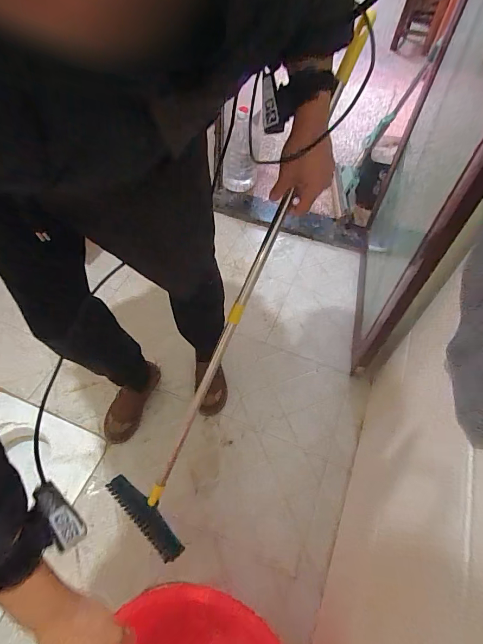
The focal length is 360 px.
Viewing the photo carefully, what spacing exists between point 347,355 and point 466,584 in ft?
2.809

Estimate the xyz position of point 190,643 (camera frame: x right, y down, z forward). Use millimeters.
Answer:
(-104, 655, 705)

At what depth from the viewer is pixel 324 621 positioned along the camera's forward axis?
78.0 centimetres

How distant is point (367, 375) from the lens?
1126mm

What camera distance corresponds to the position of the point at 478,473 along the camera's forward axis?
0.420 meters

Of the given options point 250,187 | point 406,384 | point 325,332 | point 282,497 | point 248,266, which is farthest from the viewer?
point 250,187

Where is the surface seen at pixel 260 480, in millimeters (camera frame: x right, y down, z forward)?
(50, 444, 992)

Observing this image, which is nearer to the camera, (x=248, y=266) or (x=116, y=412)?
(x=116, y=412)

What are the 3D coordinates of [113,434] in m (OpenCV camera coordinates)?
(-0.359, 0.317, 0.983)

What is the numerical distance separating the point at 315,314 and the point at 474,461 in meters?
0.899

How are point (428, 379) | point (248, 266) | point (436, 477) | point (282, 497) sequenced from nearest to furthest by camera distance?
point (436, 477) < point (428, 379) < point (282, 497) < point (248, 266)

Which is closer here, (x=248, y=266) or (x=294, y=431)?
(x=294, y=431)

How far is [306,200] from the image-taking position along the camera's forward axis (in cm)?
55.1

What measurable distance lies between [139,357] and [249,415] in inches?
14.96

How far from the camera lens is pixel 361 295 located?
1284 mm

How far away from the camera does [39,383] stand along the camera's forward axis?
110.7 cm

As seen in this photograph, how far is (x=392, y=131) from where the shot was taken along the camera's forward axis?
1.489m

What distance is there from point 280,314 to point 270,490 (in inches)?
23.51

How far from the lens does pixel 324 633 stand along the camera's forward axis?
2.508 ft

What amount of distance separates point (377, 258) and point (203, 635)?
3.630 feet

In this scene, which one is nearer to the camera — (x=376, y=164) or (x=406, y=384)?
(x=406, y=384)

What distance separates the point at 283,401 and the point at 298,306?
381 mm

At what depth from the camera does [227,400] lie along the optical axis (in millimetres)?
1113
